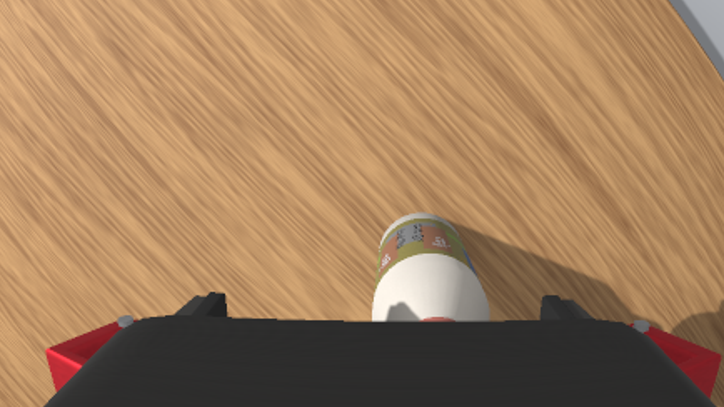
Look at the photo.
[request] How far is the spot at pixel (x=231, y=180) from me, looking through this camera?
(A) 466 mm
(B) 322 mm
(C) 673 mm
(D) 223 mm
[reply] B
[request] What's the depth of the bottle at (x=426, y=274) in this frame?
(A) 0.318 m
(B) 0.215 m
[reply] B
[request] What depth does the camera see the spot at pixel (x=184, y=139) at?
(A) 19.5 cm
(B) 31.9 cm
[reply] B
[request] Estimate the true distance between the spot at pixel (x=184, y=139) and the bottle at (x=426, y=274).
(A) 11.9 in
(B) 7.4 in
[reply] B
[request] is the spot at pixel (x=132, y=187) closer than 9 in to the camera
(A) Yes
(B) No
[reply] B
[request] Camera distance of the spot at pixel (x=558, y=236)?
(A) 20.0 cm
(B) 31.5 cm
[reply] B
